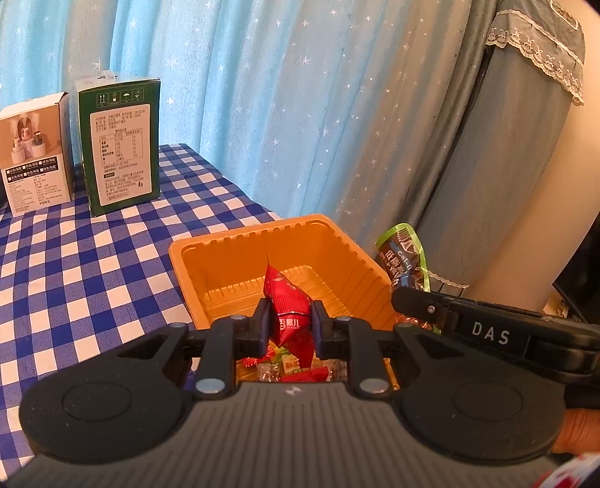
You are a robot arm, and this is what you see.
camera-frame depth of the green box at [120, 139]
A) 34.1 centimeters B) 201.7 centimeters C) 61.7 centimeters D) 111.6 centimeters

A) 34.1 centimeters

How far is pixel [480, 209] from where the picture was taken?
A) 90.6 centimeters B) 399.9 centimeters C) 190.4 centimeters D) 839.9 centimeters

A) 90.6 centimeters

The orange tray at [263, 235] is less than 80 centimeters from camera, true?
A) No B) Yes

B) Yes

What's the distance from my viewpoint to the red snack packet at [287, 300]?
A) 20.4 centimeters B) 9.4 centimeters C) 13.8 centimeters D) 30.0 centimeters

C) 13.8 centimeters

